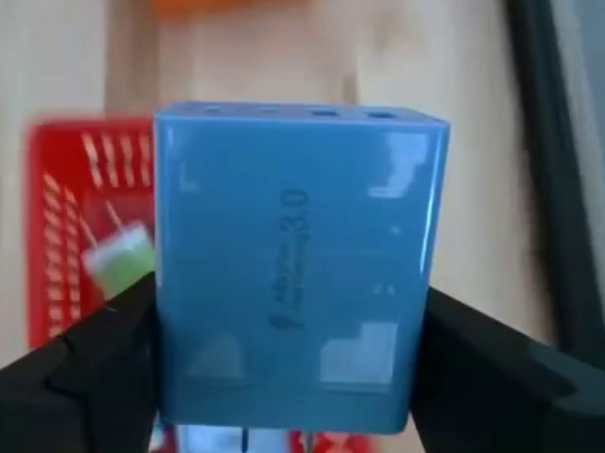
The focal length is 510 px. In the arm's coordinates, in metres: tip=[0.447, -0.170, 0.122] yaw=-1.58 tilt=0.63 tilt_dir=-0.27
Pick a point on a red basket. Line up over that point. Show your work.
Red basket: at (82, 263)
Going straight down, the gripper lands at: (279, 293)
Offset right in the picture ≈ -0.051 m
Offset up in the picture ≈ 0.019 m
Picture right, in the arm's axes = (cos(yaw), sin(yaw)) = (cos(-1.58), sin(-1.58)) = (-0.009, -1.000)
Picture up, in the arm's axes = (-sin(yaw), cos(yaw)) = (1.000, -0.009)
Move = offset right × picture right + offset up × picture up = -0.051 × (-0.009, -1.000) + 0.019 × (1.000, -0.009) = (0.019, 0.051) m
Target = tip + move = (0.447, -0.170) + (0.019, 0.051) = (0.466, -0.119) m
Distance to move = √(0.019² + 0.051²) = 0.054 m
Lined up before the move (within 0.02 m)? 0.054 ≥ 0.02, so no
